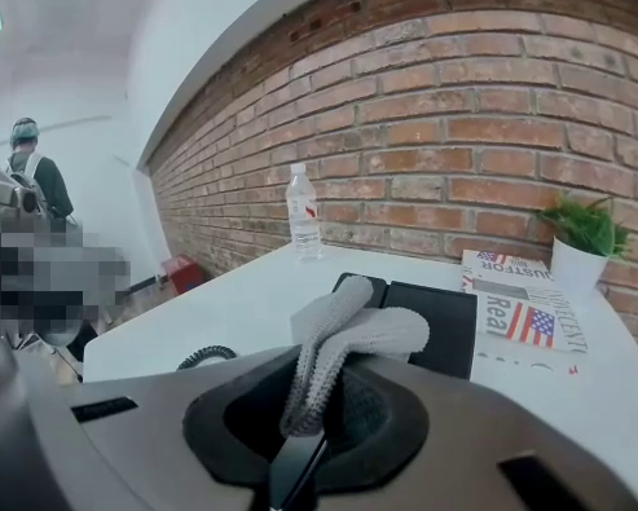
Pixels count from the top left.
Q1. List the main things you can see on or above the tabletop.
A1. I can see a clear plastic bottle, a white textured cloth, a flat black object, a newspaper-like print with flags, a coiled black cord and a green plant in a white pot.

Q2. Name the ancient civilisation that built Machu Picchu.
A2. Machu Picchu was built by the Inca civilisation.

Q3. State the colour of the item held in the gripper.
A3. The item held in the gripper is white.

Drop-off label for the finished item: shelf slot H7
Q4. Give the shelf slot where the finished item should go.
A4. The finished item should go in shelf slot H7.

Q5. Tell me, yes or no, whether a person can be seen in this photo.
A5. Yes, a person can be seen on the left side.

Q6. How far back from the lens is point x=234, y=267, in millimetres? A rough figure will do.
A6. 1003 mm.

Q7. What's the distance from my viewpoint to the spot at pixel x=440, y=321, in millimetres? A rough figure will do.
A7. 128 mm.

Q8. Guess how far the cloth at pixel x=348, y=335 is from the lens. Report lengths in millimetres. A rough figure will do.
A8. 92 mm.

